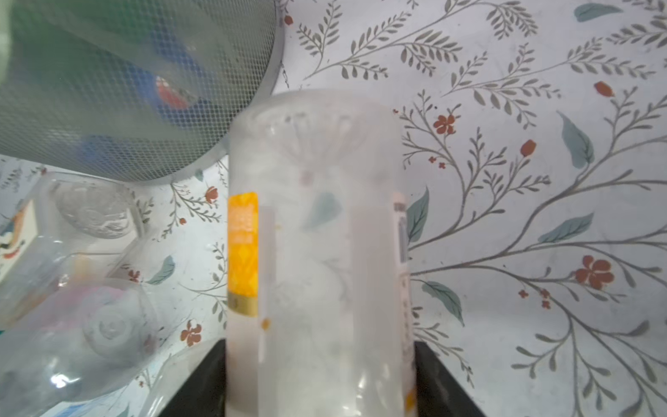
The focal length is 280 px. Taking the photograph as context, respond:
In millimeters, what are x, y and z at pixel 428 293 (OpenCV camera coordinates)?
(55, 46, 169)

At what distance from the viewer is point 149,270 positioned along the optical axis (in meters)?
0.22

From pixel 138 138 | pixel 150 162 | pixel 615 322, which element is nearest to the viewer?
pixel 615 322

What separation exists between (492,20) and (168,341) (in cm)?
30.5

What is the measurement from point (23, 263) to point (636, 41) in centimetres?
37.7

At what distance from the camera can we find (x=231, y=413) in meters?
0.07

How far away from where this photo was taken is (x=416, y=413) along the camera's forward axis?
0.270 feet

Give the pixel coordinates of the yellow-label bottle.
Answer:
(316, 235)

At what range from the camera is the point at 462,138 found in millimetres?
179

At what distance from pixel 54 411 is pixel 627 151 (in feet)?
1.10

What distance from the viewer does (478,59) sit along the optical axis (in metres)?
0.18

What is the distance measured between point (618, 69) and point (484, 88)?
0.227 feet

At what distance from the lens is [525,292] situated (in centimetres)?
15.8

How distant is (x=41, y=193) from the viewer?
0.553 feet

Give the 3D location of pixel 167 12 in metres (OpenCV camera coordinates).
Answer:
(-0.081, -0.089, 0.130)

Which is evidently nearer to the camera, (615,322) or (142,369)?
(615,322)

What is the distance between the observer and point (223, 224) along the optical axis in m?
0.21

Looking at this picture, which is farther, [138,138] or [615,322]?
[138,138]
